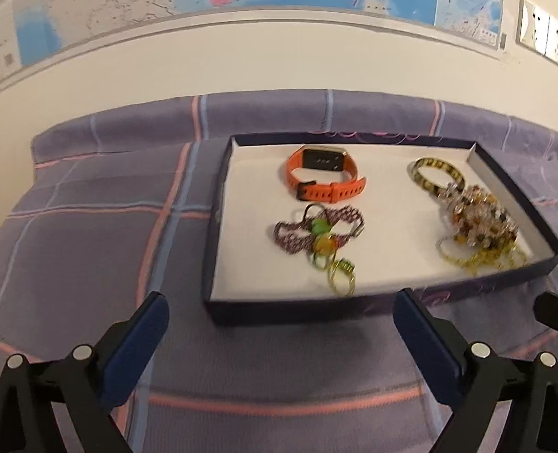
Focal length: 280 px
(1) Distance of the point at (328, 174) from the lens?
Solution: 10.3in
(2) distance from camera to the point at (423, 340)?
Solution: 3.2in
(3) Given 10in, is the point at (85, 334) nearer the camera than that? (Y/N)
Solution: Y
